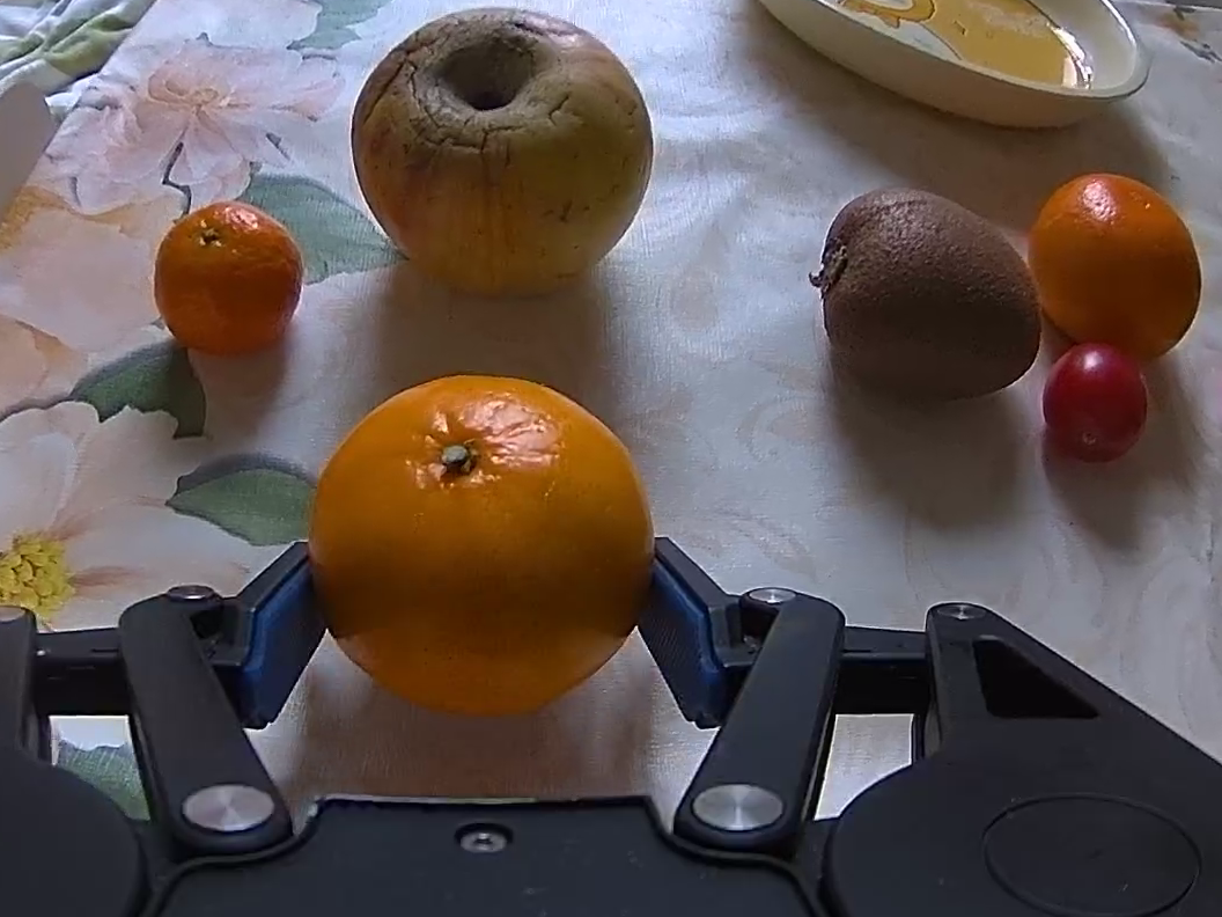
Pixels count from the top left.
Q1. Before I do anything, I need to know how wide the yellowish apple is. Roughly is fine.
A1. Roughly 68 mm.

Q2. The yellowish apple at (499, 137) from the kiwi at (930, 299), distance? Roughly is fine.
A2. Straight line: 102 mm.

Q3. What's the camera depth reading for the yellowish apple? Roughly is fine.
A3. That's 175 mm.

